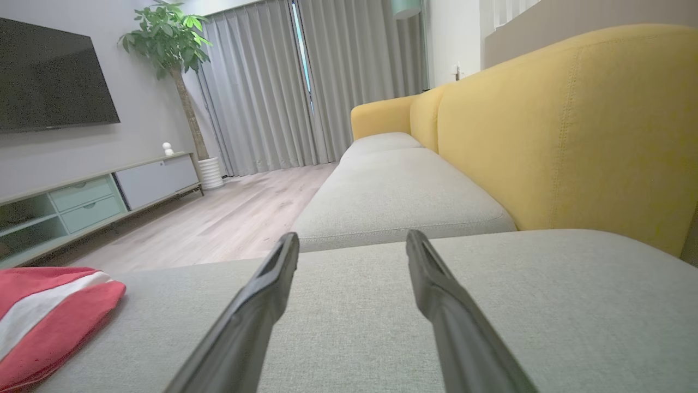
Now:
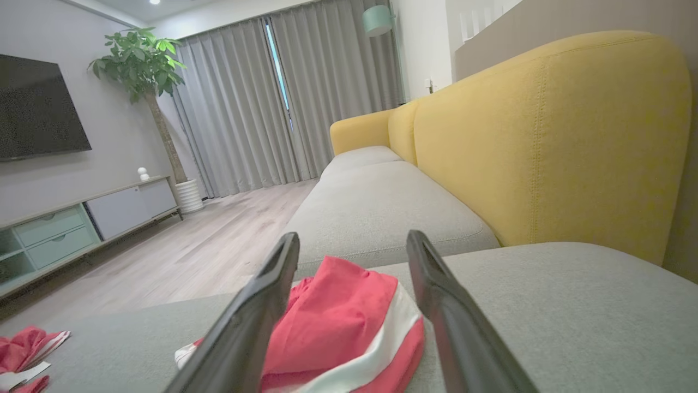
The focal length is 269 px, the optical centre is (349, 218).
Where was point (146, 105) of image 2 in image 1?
[172, 81]
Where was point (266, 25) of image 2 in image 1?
[292, 3]
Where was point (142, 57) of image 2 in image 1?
[169, 32]
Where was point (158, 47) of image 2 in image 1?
[185, 23]
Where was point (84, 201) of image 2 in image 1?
[112, 171]
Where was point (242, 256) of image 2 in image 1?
[261, 233]
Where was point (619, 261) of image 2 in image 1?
[633, 247]
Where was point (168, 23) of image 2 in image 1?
[196, 0]
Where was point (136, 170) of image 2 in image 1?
[160, 144]
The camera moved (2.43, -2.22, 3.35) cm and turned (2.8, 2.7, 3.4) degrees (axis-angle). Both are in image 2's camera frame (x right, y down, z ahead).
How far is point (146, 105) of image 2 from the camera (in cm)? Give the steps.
Match in image 1: (172, 81)
Lens distortion: small
With the camera's turn undone = (172, 81) rotated by (-2.8, -2.7, -3.4) degrees = (150, 104)
Parallax in x = 150 − 146 = 4 px, too small to triangulate
Estimated depth ≈ 297.8 cm
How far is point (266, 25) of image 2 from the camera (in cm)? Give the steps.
Match in image 1: (292, 3)
Lens distortion: small
With the camera's turn undone = (292, 3) rotated by (-2.8, -2.7, -3.4) degrees = (269, 25)
Parallax in x = 269 − 266 = 3 px, too small to triangulate
Estimated depth ≈ 314.6 cm
